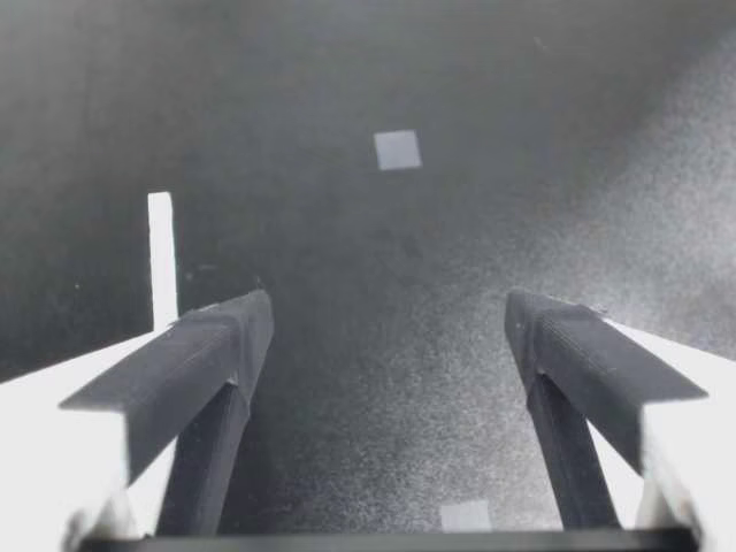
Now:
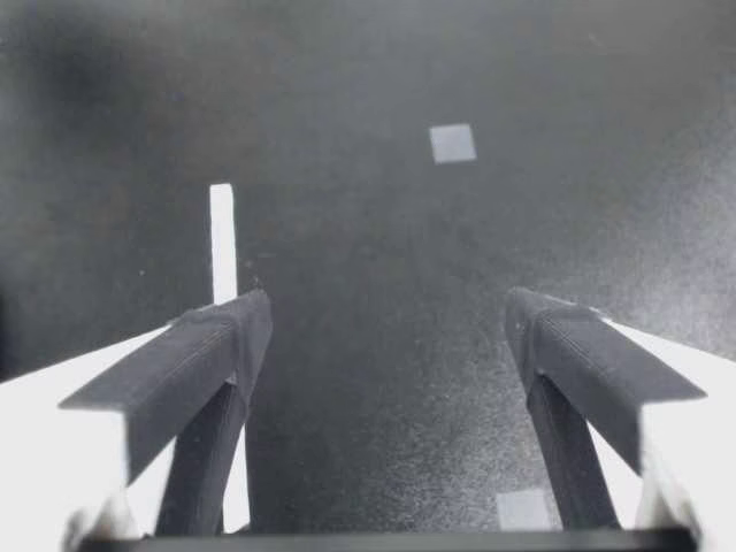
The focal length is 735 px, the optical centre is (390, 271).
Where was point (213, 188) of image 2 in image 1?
[151, 196]
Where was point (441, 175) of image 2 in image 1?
[385, 182]
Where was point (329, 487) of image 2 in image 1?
[274, 504]
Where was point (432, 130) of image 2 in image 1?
[377, 137]
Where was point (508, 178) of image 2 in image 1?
[453, 186]
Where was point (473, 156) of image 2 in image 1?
[418, 163]
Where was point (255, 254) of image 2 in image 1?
[196, 266]
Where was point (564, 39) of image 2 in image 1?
[508, 43]
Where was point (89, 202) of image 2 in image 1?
[18, 212]
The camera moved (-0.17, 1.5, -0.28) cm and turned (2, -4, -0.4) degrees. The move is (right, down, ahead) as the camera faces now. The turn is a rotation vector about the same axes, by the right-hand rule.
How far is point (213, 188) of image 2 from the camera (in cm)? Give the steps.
Match in image 1: (151, 196)
Lens distortion: small
Without the rotation = (151, 196) rotated by (-2, 4, 0.4) degrees = (208, 222)
Disparity in y = 222 − 188 = 34 px
Pixels from centre = 222 − 271 = -49 px
Depth = (focal length × move down − pixels from centre × move ahead) / disparity = (735 × 1.5 − (-49) × (-0.28)) / 34 = (1102.5 − 13.72) / 34 = 1088.78 / 34 = 32.0 cm
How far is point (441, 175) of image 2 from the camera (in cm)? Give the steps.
Match in image 1: (385, 182)
Lens distortion: small
Without the rotation = (385, 182) rotated by (-2, 4, 0.4) degrees = (437, 208)
Disparity in y = 208 − 175 = 33 px
Pixels from centre = 208 − 271 = -63 px
Depth = (focal length × move down − pixels from centre × move ahead) / disparity = (735 × 1.5 − (-63) × (-0.28)) / 33 = (1102.5 − 17.64) / 33 = 1084.86 / 33 = 32.9 cm
